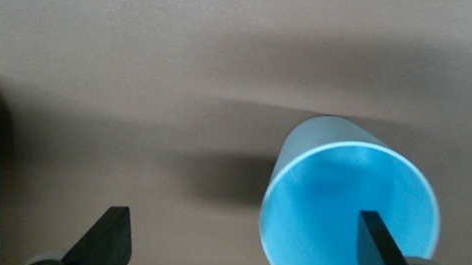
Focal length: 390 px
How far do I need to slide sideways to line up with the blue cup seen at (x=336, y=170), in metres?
Looks like 0.053 m right.
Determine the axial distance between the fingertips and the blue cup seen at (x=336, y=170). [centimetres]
The blue cup seen at (x=336, y=170) is 8.2 cm ahead.
